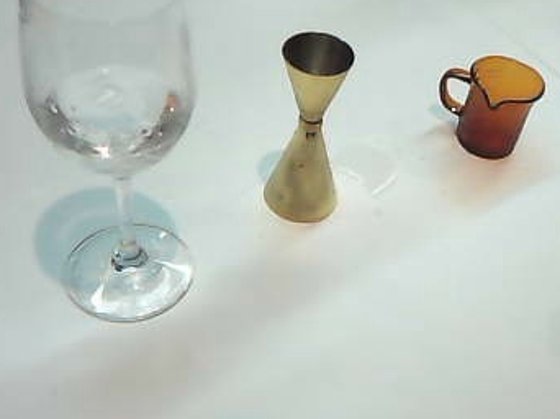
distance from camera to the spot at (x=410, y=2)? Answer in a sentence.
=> Along the camera's viewing axis, the spot at (x=410, y=2) is 725 mm out.
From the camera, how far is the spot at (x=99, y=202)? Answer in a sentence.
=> Looking through the camera, the spot at (x=99, y=202) is about 515 mm away.
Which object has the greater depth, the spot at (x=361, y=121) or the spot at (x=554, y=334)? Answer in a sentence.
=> Of the pair the spot at (x=361, y=121) and the spot at (x=554, y=334), the one farther out is the spot at (x=361, y=121).
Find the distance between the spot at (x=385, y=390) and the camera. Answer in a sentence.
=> The spot at (x=385, y=390) has a depth from the camera of 433 mm.
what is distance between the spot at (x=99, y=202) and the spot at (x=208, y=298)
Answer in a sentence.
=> A string stretched from the spot at (x=99, y=202) to the spot at (x=208, y=298) would measure 106 mm.
